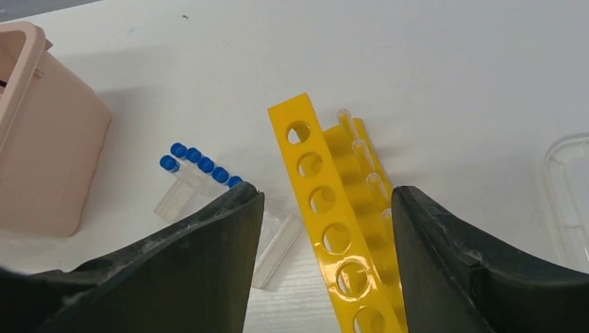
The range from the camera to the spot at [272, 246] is 41.0 cm.
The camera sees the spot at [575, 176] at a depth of 34.0 cm.
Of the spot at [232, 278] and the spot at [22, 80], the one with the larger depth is the spot at [22, 80].
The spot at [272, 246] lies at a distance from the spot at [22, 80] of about 28.1 cm.
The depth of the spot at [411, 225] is 11.5 cm.
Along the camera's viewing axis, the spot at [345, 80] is 45.7 cm out.
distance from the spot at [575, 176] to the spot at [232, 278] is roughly 35.0 cm
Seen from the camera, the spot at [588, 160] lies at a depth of 34.0 cm.
